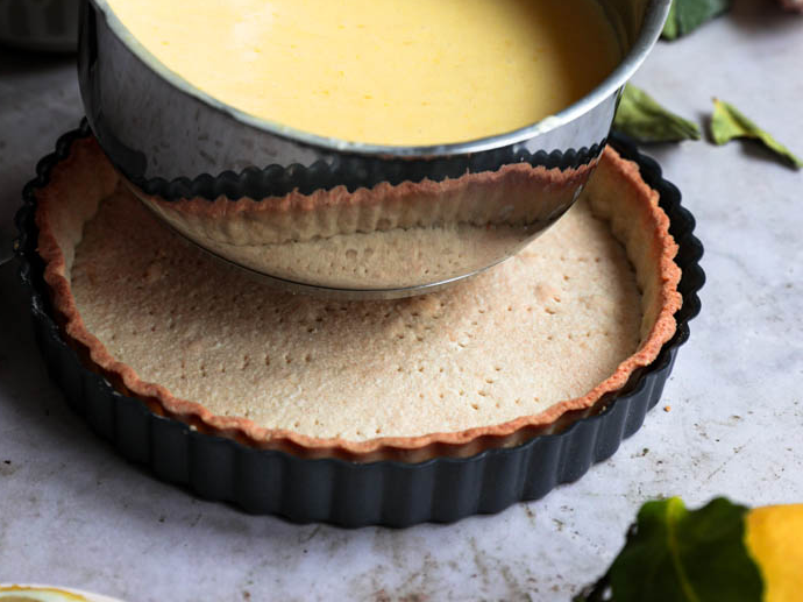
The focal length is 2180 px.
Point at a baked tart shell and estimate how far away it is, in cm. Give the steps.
Location: (382, 457)
Opposite edges: (52, 367), (655, 395)
Apparent size = √((655 - 52)² + (395 - 367)²) = 604 px
Actual size ≈ 20.7 cm
Depth = focal length · actual size / apparent size = 2180 · 20.7 / 604 = 74.7 cm
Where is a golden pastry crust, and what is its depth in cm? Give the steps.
Location: (361, 340)
Opposite edges: (59, 318), (668, 334)
Apparent size = √((668 - 59)² + (334 - 318)²) = 609 px
Actual size ≈ 21.9 cm
Depth = focal length · actual size / apparent size = 2180 · 21.9 / 609 = 78.4 cm
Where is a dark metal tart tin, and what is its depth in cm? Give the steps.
Location: (347, 477)
Opposite edges: (68, 399), (642, 416)
Apparent size = √((642 - 68)² + (416 - 399)²) = 574 px
Actual size ≈ 19.7 cm
Depth = focal length · actual size / apparent size = 2180 · 19.7 / 574 = 74.8 cm
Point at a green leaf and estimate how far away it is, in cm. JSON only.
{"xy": [693, 593], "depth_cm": 64.3}
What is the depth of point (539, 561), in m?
0.743
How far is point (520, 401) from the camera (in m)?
0.763
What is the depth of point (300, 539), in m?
0.746
